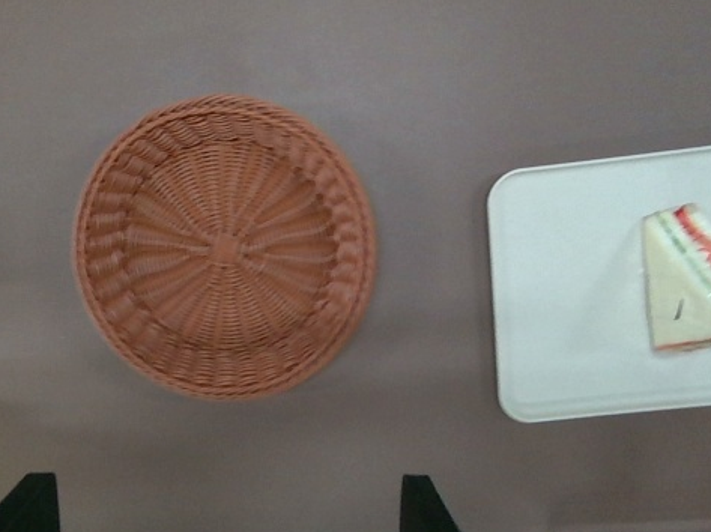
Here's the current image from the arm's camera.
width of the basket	291 mm
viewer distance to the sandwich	587 mm
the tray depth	600 mm
